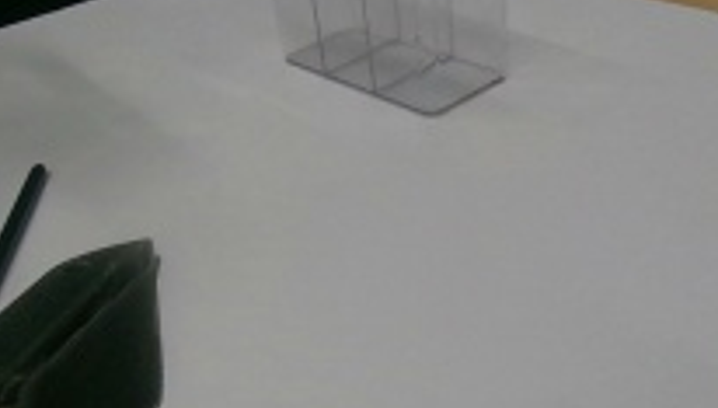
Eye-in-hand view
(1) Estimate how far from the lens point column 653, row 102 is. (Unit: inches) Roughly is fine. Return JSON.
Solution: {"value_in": 14}
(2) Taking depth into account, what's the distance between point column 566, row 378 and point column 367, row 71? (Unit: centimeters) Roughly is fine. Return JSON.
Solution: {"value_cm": 22}
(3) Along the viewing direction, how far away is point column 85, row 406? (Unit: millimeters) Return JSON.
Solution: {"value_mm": 73}
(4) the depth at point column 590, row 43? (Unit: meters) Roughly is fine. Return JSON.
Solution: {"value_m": 0.42}
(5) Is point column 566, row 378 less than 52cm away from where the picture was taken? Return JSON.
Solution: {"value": true}
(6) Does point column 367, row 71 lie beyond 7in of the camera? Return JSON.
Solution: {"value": true}
